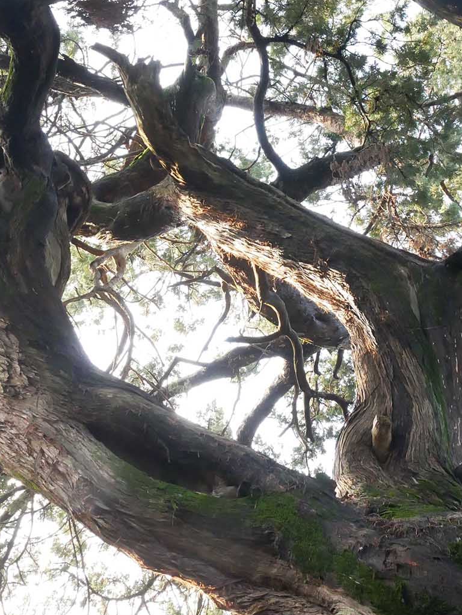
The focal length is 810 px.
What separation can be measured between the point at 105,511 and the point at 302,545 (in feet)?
2.68

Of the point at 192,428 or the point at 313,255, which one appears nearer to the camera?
the point at 192,428

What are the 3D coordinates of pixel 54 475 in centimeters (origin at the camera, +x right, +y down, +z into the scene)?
(-74, 70, 364)

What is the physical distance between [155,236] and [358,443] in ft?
9.26

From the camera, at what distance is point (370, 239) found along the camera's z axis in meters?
4.65

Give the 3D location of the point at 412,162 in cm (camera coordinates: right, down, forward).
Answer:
(128, -102, 558)

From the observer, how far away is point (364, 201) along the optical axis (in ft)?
21.3

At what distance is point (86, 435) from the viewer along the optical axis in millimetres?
3660

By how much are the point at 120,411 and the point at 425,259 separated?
2.03 meters

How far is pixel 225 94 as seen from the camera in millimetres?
7228

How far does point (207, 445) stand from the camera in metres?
3.66

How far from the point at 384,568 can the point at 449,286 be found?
2.09 metres

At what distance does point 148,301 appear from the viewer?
28.1 feet

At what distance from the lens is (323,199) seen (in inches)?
298

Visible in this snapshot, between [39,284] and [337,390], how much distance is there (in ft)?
14.8

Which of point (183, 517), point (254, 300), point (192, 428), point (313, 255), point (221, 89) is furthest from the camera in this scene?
point (221, 89)

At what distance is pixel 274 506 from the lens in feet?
10.4

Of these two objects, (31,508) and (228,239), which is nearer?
(228,239)

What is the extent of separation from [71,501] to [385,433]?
1441 millimetres

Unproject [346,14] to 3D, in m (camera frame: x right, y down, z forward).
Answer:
(0.91, -2.30, 6.16)

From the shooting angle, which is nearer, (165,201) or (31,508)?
(165,201)

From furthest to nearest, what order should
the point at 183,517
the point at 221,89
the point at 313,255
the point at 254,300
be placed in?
the point at 221,89 > the point at 254,300 > the point at 313,255 > the point at 183,517

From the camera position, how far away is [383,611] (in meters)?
2.70
